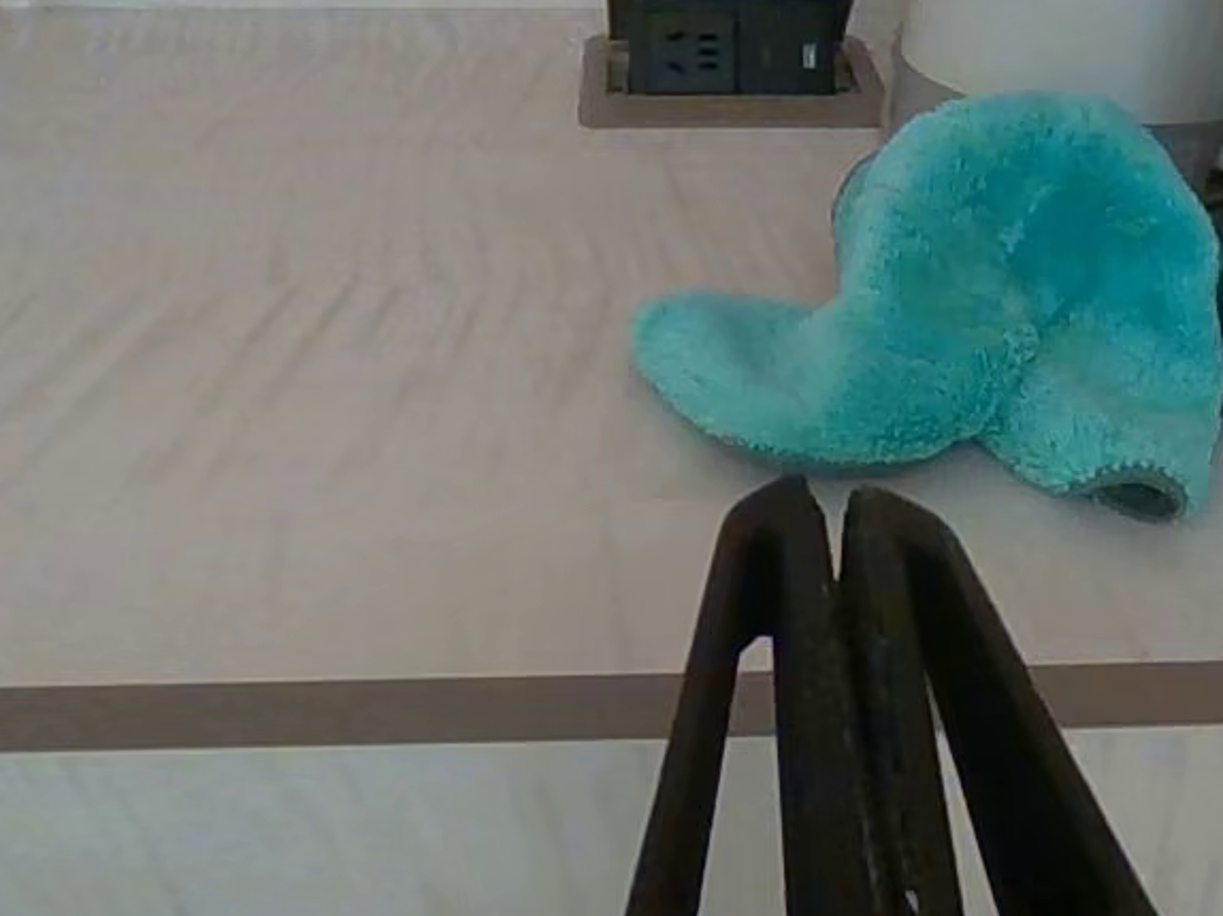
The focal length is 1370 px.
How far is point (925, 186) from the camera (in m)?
0.370
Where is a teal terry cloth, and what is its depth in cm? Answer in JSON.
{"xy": [1019, 335], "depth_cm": 37.6}
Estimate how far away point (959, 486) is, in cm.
37.0
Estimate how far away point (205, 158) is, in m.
0.547
